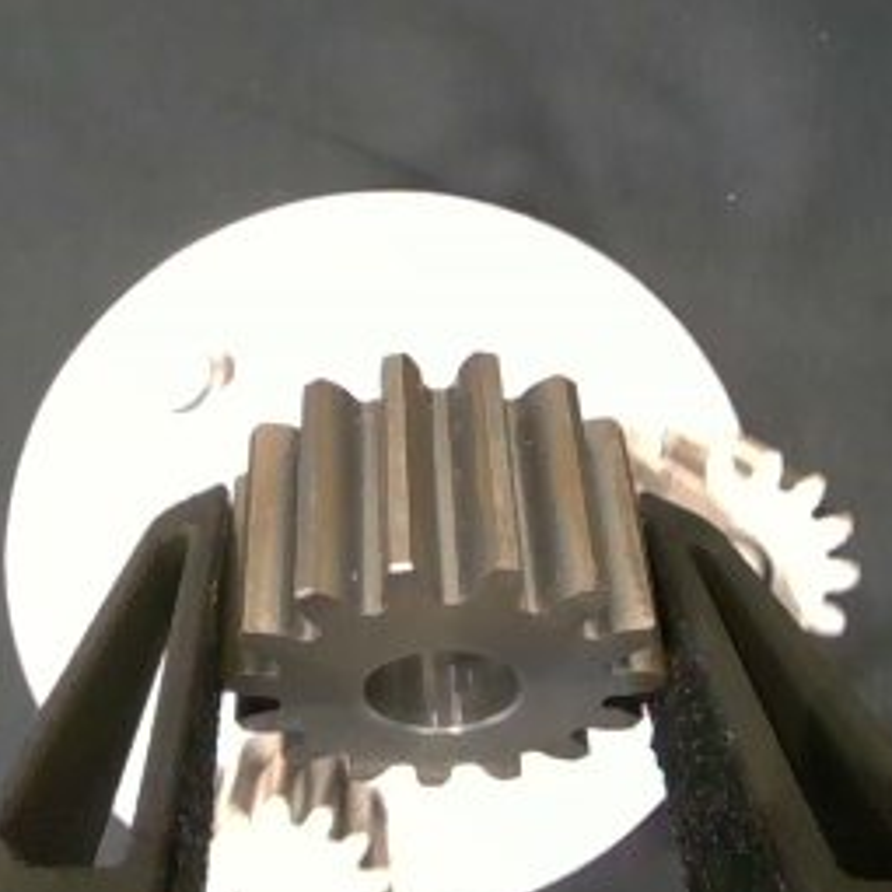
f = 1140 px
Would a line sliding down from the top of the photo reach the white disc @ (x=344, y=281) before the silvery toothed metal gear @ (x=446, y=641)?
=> Yes
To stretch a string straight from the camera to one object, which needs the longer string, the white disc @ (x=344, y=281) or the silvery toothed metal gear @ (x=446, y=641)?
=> The white disc
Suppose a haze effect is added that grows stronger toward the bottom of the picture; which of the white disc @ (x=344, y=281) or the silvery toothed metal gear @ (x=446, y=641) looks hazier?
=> The silvery toothed metal gear
